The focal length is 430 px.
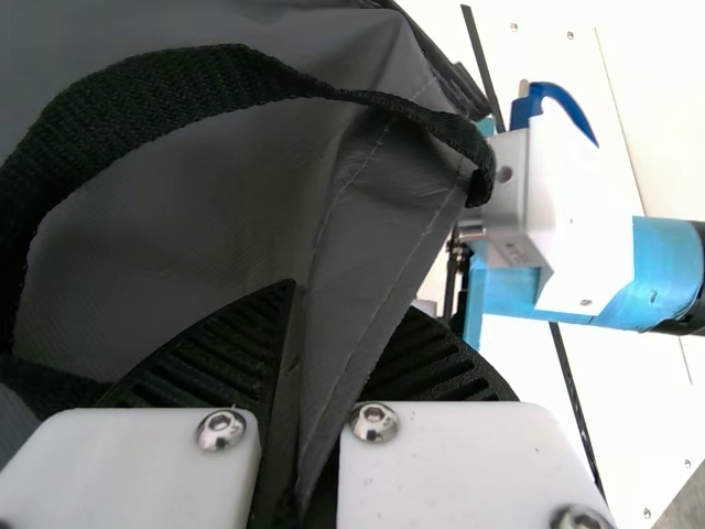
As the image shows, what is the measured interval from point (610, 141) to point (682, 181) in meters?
0.112

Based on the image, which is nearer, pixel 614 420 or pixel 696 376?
pixel 614 420

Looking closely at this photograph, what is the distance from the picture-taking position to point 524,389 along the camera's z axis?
46.5 cm

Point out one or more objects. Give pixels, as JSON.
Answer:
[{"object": "bag fabric", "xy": [364, 255]}]

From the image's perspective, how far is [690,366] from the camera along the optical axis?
26.19 inches

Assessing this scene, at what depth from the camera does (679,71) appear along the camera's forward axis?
1.941 ft

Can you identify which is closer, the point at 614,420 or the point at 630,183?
the point at 614,420

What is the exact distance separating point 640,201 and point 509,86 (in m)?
0.312

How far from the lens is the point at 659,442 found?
592 mm

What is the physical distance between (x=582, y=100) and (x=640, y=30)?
138mm

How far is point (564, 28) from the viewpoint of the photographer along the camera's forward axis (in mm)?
620

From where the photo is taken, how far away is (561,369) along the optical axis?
0.503 meters

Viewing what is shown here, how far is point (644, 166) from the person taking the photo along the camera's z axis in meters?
0.652

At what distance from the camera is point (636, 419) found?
0.570 m

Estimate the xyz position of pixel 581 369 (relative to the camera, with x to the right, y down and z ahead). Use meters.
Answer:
(0.280, 0.137, 0.523)

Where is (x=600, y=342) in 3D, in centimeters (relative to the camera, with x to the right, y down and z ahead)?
(32.3, 11.0, 55.4)

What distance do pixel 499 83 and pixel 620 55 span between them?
279 mm
